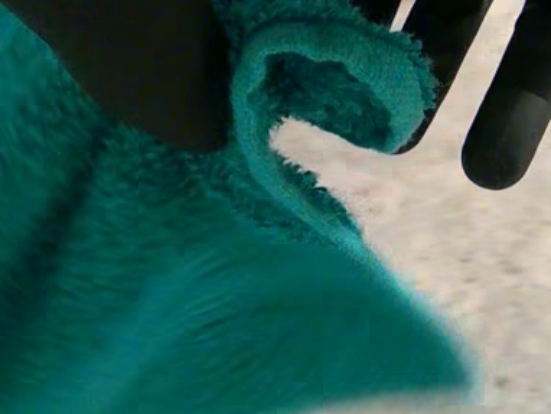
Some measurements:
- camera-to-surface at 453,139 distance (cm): 65.2
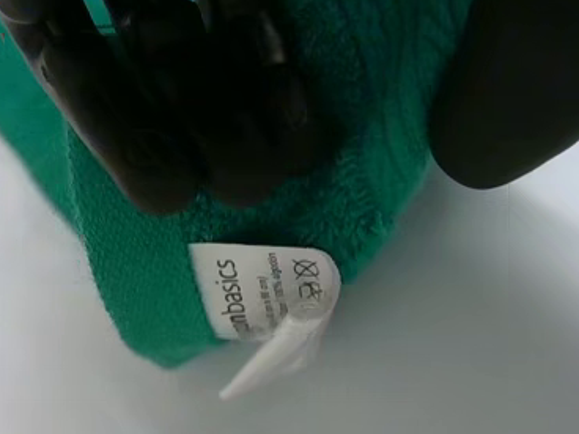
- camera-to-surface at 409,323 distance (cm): 25.3
